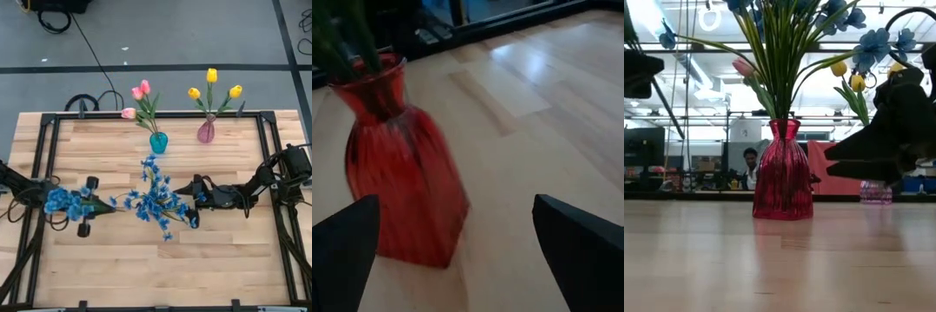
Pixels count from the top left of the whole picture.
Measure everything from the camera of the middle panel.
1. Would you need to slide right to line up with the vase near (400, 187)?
nope
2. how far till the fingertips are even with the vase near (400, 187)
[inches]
1 inch ahead.
